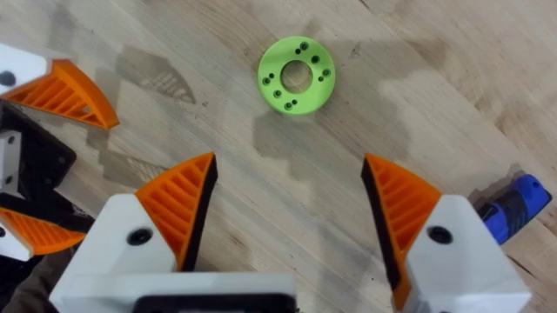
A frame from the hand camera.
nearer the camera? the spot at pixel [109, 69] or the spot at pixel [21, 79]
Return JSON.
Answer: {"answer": "spot at pixel [21, 79]"}
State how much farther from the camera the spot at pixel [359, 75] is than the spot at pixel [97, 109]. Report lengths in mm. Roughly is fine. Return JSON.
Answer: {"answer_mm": 140}
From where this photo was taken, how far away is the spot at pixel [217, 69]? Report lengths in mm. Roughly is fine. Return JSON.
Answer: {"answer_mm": 388}
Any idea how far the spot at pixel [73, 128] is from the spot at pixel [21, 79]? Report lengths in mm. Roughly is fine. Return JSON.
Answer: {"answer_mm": 225}
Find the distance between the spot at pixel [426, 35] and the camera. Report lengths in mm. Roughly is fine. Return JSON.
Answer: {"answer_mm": 359}
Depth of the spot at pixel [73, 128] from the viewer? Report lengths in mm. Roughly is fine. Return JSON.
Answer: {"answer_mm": 425}
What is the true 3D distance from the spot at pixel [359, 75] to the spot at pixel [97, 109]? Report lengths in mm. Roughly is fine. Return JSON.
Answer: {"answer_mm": 276}
